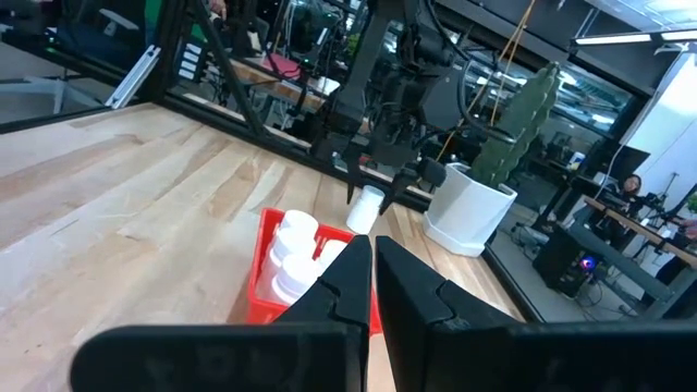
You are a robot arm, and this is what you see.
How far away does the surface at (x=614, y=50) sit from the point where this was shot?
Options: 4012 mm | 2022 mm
4012 mm
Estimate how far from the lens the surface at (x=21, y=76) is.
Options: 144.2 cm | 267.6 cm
267.6 cm
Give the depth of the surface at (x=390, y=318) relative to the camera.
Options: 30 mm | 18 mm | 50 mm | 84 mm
84 mm
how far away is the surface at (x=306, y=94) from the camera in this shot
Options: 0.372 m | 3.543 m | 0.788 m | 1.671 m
1.671 m
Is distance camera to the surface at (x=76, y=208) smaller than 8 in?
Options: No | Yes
No
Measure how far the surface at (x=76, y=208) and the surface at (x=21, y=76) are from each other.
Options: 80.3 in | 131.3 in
131.3 in
